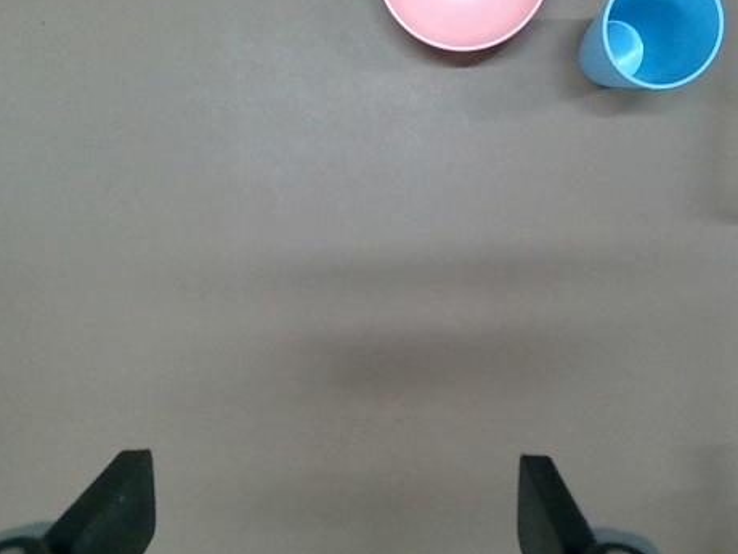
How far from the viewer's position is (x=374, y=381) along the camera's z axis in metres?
0.579

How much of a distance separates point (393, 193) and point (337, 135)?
7.1 centimetres

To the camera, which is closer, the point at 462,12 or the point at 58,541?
the point at 58,541

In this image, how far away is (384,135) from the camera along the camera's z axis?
0.538 meters

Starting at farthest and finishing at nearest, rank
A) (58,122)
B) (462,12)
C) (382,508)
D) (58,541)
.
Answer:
(382,508) → (58,122) → (462,12) → (58,541)

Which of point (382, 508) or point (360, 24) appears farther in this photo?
point (382, 508)

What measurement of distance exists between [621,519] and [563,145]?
357 millimetres

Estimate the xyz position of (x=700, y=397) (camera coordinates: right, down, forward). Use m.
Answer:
(0.305, 0.111, 0.569)

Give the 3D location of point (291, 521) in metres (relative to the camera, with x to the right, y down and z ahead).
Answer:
(-0.074, 0.233, 0.609)

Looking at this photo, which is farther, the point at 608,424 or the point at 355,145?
the point at 608,424

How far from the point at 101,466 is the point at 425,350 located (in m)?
0.330

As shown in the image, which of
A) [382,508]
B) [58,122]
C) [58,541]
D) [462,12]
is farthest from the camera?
[382,508]

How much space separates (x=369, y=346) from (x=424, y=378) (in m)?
0.058

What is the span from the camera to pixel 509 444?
58.5 centimetres

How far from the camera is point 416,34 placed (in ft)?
1.563

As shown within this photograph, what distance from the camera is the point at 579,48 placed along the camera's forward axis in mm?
511

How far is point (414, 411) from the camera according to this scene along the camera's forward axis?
0.583 m

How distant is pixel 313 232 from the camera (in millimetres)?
556

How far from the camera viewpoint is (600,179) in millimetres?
537

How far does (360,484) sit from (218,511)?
0.139m

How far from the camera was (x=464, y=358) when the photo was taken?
0.572 meters

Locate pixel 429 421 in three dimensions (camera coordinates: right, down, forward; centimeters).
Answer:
(5.6, 13.4, 58.4)

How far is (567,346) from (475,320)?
87mm
